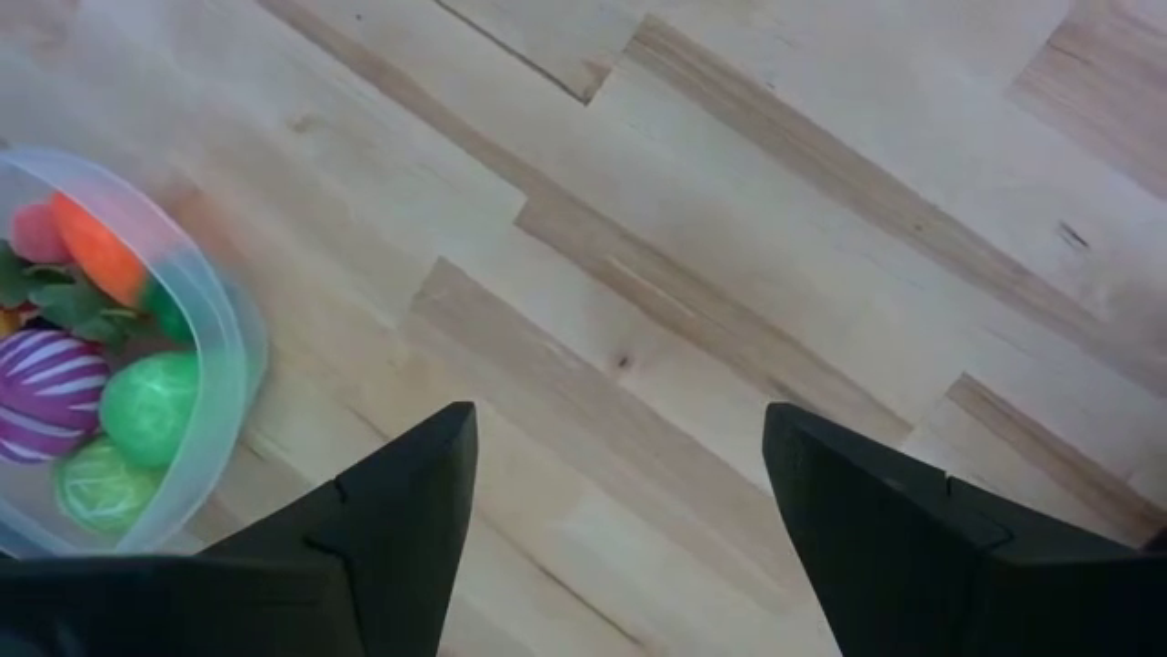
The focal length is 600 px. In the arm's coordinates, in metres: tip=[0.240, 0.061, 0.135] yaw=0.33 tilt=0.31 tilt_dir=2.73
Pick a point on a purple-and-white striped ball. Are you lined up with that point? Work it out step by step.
Purple-and-white striped ball: at (55, 367)
Going straight down, the gripper lands at: (686, 319)
Error right in the image ≈ -0.264 m
Error up in the image ≈ -0.023 m
Image right, in the arm's axes = (cos(yaw), sin(yaw)) = (cos(0.33), sin(0.33)) = (0.946, 0.324)
Image up, in the arm's axes = (-sin(yaw), cos(yaw)) = (-0.324, 0.946)
Move = error right · image right + error up · image up = -0.264 · (0.946, 0.324) + (-0.023) · (-0.324, 0.946) = (-0.242, -0.107) m
New position = tip + move = (0.240, 0.061) + (-0.242, -0.107) = (-0.002, -0.046) m
Distance to move = √((-0.242)² + (-0.107)²) = 0.265 m
Lined up (within 0.02 m)? 0.265 ≥ 0.02, so no
